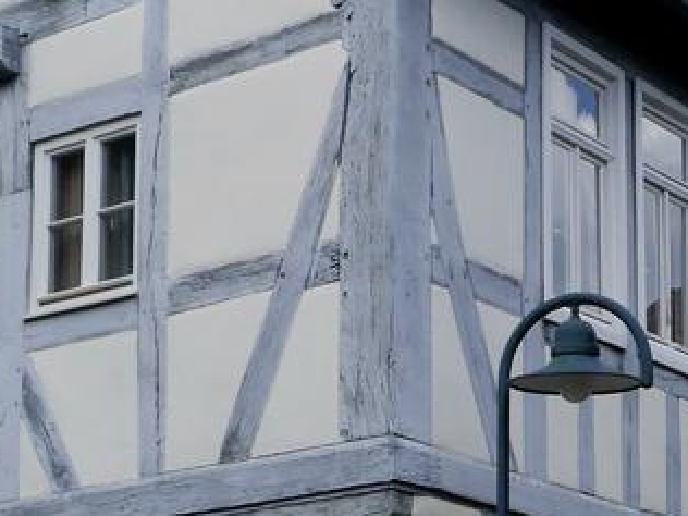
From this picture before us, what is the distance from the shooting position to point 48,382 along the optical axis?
1310 cm

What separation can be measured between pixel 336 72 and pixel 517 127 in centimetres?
120

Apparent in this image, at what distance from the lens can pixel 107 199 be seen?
518 inches

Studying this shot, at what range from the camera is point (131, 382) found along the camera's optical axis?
41.5ft

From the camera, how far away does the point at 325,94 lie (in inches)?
476

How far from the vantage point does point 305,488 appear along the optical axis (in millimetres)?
11656

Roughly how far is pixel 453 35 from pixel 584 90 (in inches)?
61.6

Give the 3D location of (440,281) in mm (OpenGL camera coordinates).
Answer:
(464, -115, -12028)

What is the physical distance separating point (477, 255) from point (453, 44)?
1.05 meters

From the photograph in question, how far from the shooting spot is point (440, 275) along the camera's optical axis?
1204cm

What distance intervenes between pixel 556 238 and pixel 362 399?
6.55ft

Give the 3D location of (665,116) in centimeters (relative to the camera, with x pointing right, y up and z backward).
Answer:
(185, 81, -1446)

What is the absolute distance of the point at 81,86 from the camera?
524 inches

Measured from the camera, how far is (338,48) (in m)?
12.1

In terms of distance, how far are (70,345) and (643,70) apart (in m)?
3.65

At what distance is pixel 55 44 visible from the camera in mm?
13506

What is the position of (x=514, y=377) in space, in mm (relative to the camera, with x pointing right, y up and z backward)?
(727, -509, -10674)
